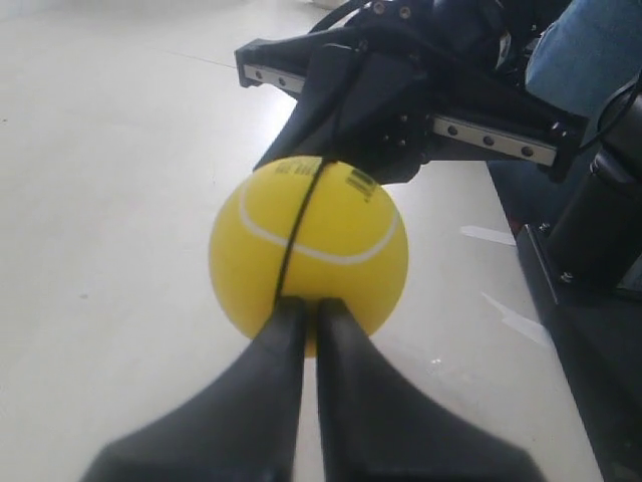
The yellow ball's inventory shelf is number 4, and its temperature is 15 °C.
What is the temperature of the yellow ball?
15 °C

What's the range from the camera to point (577, 239)? Measure in mm.
397

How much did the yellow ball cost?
I can't tell its price from the photo.

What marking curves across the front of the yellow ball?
A curved white line runs across it.

What's the depth of the ball at pixel (341, 266) in this frame? Measure in mm.
128

Quick one: depth of point (232, 97)? Measure in mm.
638

Is the camera closer to point (310, 321) than to point (505, 288)? True or false?
true

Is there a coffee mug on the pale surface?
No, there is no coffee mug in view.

